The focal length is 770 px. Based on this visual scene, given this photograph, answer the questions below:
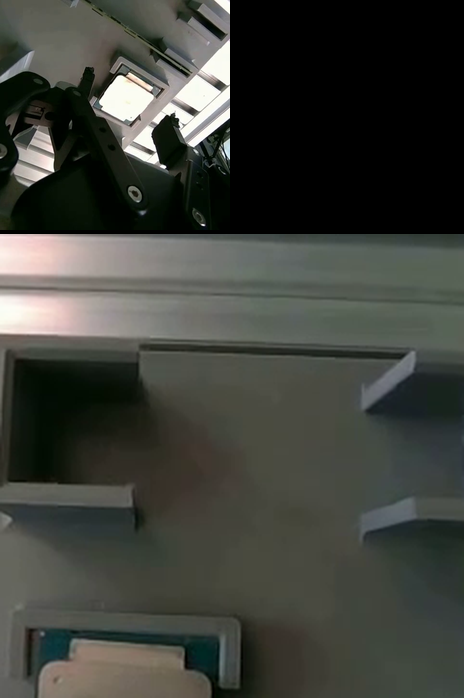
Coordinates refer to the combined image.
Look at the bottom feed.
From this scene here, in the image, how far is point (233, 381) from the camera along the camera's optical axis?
0.21 m

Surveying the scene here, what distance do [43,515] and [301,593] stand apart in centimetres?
7.1

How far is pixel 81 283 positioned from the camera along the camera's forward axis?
0.22 metres

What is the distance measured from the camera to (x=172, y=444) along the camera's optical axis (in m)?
0.21

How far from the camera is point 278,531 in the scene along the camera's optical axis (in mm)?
208

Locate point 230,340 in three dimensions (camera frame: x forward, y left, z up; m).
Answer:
(0.221, 0.001, 0.035)

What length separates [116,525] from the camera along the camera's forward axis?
19.9 cm

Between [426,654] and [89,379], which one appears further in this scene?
[426,654]

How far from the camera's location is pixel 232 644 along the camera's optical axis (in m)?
0.19

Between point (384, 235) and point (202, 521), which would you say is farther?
point (384, 235)

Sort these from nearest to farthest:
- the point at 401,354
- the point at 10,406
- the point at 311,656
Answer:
1. the point at 10,406
2. the point at 311,656
3. the point at 401,354

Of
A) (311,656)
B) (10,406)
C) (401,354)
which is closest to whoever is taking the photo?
(10,406)

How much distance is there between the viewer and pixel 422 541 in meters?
0.21

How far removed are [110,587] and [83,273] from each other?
9.1cm

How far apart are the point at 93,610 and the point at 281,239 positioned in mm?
119

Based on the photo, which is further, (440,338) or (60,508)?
(440,338)

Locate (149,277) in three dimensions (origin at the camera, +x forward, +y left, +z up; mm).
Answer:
(222, 24, 54)

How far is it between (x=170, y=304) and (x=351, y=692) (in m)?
0.12

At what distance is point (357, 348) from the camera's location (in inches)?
8.87

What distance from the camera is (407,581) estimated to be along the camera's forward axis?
210 millimetres

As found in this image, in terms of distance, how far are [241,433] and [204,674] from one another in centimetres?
6.5

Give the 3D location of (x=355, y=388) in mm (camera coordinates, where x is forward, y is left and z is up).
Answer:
(217, -33, 21)

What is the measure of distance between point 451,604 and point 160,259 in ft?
0.41
